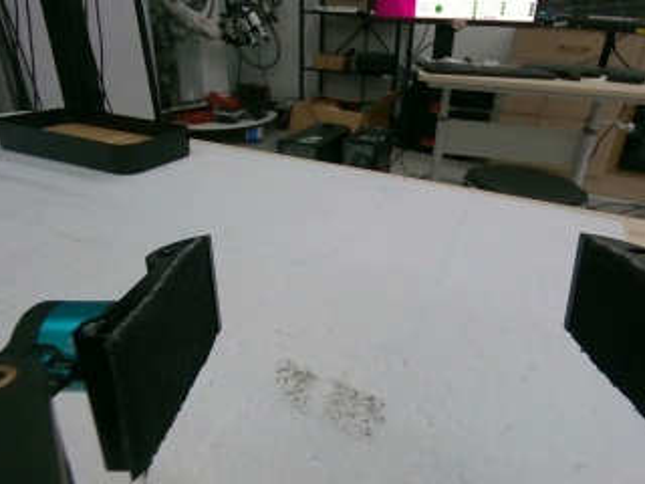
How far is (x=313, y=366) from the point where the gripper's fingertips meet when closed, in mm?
106

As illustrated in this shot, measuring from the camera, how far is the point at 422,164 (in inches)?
108.19

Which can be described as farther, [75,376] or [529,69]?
[529,69]

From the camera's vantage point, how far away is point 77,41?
129.4 centimetres

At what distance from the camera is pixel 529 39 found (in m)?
2.17

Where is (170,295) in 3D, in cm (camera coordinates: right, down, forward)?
(-2.7, 0.9, 7.9)

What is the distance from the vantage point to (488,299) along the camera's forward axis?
25.3cm

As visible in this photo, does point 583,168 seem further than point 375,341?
Yes

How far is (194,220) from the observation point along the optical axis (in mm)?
344

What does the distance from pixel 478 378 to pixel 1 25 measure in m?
1.47

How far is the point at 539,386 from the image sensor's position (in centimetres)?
19.2

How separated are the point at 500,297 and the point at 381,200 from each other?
0.529ft

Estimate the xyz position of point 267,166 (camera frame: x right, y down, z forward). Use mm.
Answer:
(-58, -80, 470)

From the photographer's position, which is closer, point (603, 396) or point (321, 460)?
point (321, 460)

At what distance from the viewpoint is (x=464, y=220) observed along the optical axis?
1.170 feet

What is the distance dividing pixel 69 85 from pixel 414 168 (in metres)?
1.86

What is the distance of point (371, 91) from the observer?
10.748 feet

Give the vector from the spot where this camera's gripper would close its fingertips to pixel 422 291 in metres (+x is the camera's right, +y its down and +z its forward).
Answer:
(0.045, 0.023, 0.149)

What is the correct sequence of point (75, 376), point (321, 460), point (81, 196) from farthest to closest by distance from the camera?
point (81, 196), point (321, 460), point (75, 376)

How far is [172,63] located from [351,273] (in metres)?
3.22

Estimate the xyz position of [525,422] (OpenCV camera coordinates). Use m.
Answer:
(0.083, 0.074, 0.175)

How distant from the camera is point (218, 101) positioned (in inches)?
117.28

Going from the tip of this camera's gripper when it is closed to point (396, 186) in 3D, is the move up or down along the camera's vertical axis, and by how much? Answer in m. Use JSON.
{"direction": "up", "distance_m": 0.061}

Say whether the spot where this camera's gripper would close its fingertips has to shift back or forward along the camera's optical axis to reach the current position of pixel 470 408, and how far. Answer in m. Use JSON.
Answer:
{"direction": "forward", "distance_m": 0.069}

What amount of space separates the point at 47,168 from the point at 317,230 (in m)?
0.30

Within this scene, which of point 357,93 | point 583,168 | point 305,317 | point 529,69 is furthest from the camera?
point 357,93

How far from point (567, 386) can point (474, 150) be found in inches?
70.94
